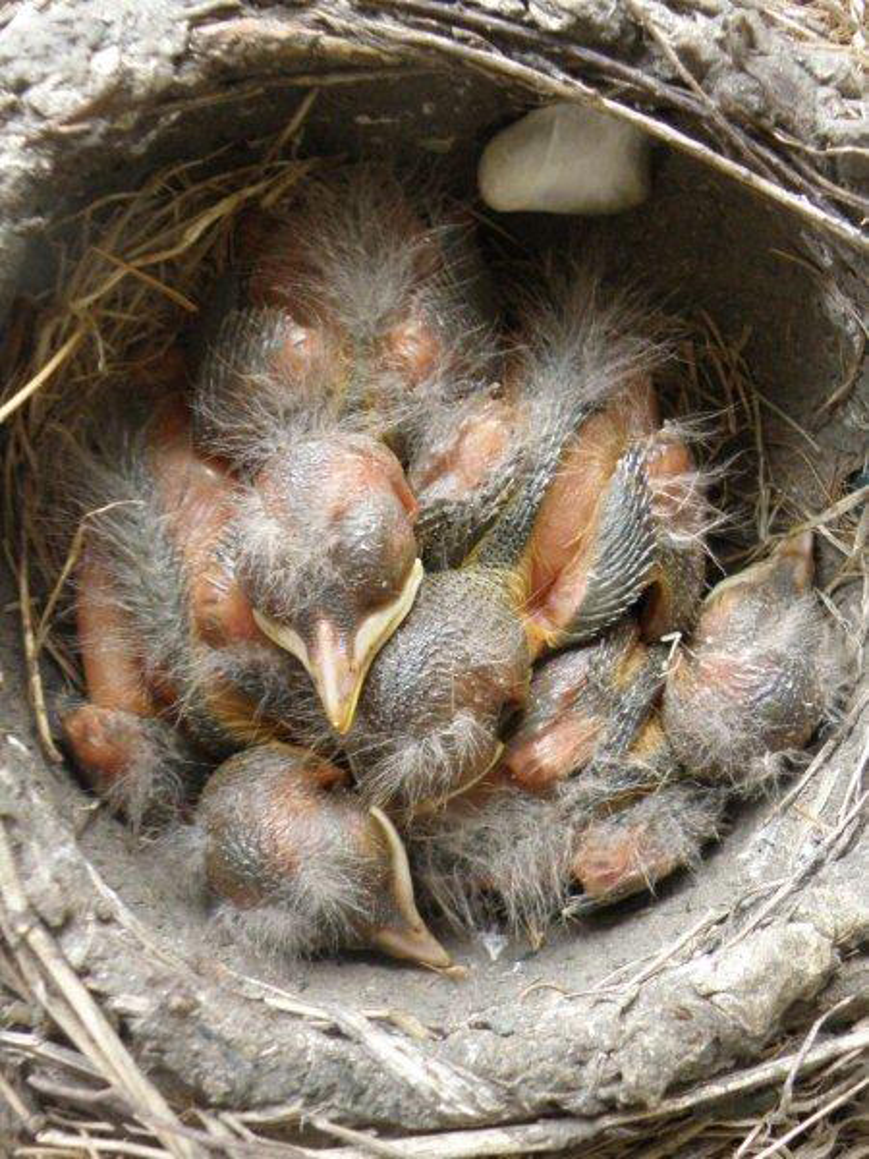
Report the depth value at the baby bird at (336, 414). (Unit: mm)
Answer: 225
What's the length of the vector from the white pebble at (566, 163) to the baby bird at (336, 414) (mm)?
Answer: 39
please estimate depth for the point at (665, 848)
(Unit: mm)
Answer: 224
distance from camera to the white pebble at (566, 163) (mm)?
Answer: 224
I want to know how far the point at (56, 155) is from the camera. (Unit: mm)
Answer: 196
What depth would a depth sensor at the camera report for the point at (172, 18) (mm)?
Answer: 196
